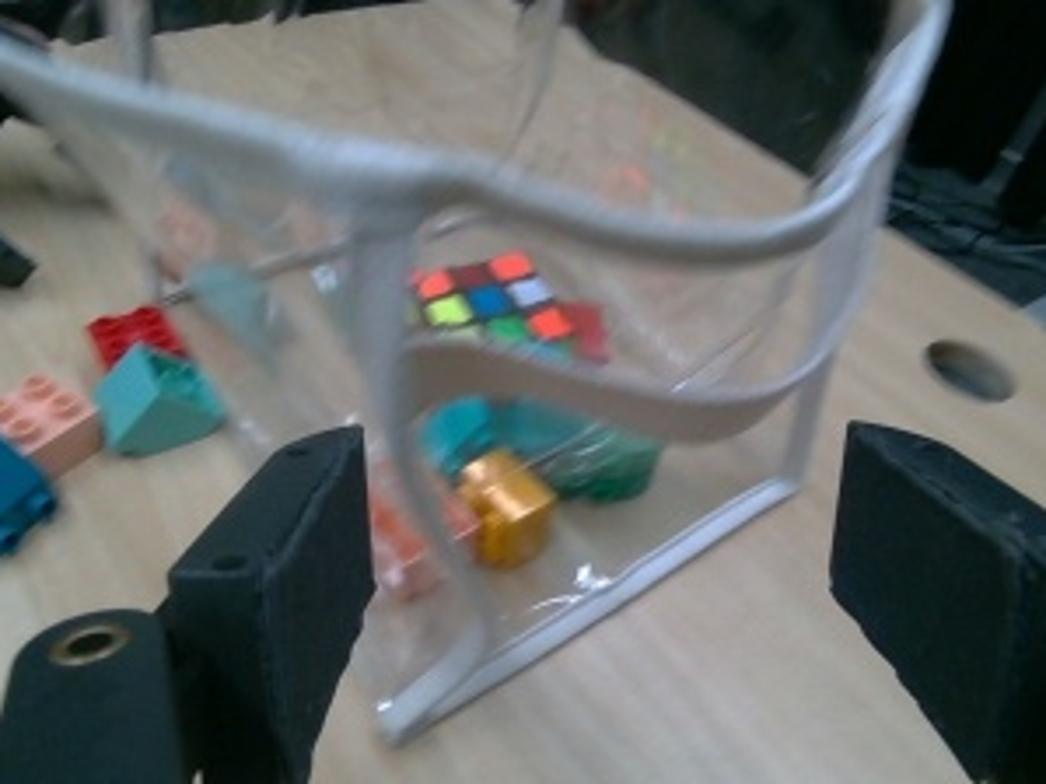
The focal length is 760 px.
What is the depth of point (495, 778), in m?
0.24
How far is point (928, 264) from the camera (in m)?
0.49
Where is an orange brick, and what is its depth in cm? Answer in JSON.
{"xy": [505, 509], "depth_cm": 26.8}
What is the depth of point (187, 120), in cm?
11.3
